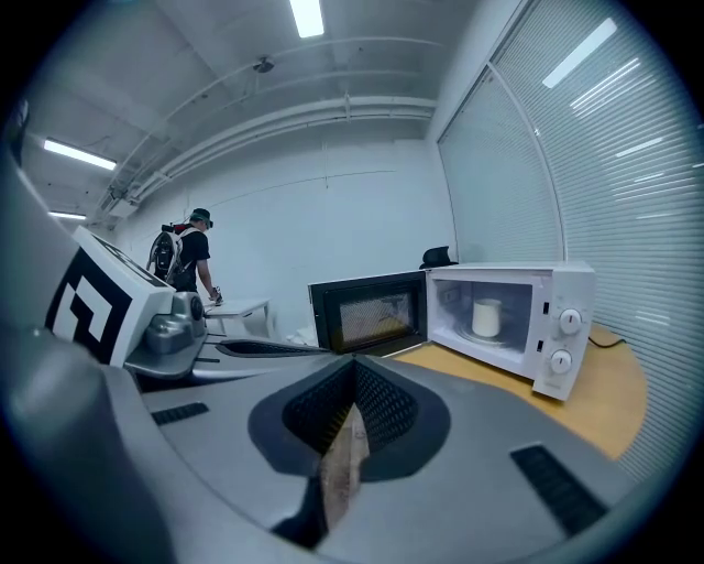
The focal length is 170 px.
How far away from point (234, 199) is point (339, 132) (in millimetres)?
1802

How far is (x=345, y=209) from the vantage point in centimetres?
200.2

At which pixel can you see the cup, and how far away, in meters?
(484, 318), 0.397 meters

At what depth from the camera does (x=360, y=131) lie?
6.386ft

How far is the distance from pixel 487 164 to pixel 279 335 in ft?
9.532

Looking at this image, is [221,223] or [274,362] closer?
[274,362]

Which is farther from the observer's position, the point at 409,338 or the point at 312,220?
the point at 312,220

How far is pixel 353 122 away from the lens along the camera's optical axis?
76.01 inches

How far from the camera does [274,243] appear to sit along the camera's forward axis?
2.020 m

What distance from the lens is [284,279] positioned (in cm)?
203.3

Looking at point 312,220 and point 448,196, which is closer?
point 448,196

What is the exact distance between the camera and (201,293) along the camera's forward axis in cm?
198.8

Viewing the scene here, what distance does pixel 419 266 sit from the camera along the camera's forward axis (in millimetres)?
1989

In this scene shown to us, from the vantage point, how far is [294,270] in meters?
2.029

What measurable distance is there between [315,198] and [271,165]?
0.900 meters

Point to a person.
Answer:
(188, 259)

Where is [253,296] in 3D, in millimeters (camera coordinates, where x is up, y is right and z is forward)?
(-257, -1355, 2042)

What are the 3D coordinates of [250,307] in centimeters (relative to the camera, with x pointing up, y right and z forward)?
(-29.7, -102.3, 147.5)

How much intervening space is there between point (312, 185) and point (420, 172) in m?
1.457
